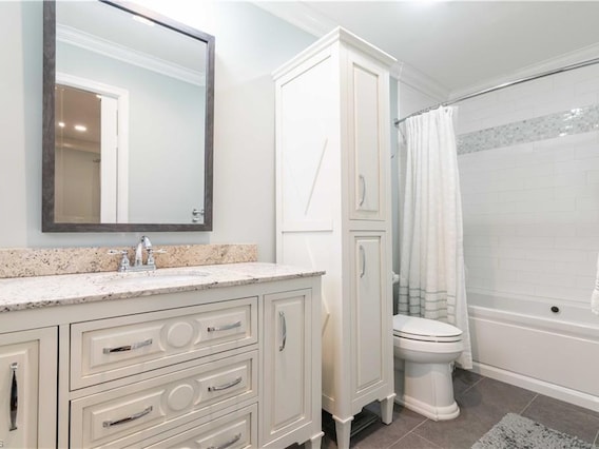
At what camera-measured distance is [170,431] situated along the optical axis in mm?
1053

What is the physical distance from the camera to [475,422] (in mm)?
1824

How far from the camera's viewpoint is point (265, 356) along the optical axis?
129cm

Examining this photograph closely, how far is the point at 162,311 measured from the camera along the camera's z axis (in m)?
1.04

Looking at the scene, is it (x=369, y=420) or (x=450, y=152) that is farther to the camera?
(x=450, y=152)

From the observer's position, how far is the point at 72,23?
1.37 meters

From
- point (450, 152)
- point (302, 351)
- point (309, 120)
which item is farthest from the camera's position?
point (450, 152)

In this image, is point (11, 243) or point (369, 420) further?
point (369, 420)

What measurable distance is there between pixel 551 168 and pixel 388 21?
75.9 inches

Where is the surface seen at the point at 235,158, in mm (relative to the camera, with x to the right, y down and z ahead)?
(-379, -390, 1883)

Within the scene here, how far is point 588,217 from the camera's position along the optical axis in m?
2.64

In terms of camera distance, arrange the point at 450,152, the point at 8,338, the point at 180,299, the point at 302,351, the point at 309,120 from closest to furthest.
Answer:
the point at 8,338 < the point at 180,299 < the point at 302,351 < the point at 309,120 < the point at 450,152

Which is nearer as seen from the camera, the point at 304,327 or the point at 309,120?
the point at 304,327

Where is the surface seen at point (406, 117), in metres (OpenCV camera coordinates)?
(0.93, -0.93, 2.79)

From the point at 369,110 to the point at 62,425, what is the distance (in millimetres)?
1809

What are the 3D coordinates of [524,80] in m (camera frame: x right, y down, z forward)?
(1.49, -0.95, 2.13)

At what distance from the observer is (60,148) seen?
1.33 m

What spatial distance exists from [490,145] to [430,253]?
5.25ft

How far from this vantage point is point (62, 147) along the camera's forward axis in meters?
1.34

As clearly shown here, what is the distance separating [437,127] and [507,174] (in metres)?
1.17

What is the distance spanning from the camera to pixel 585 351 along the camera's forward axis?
1987 millimetres

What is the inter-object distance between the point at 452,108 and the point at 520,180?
1.18m

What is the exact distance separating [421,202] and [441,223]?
0.76ft
